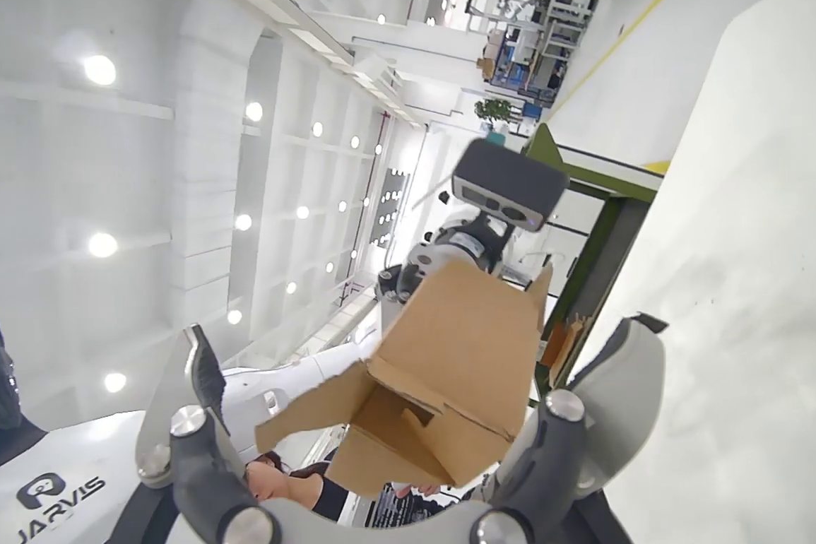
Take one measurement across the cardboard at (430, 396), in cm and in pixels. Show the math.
Physical size ≈ 19.6 cm
Edges: (335, 481), (546, 295)
Size in pixels = √((546 - 335)² + (481 - 295)²) = 281 px
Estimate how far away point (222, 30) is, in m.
3.41
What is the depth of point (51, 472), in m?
0.26
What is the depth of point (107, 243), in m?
3.20
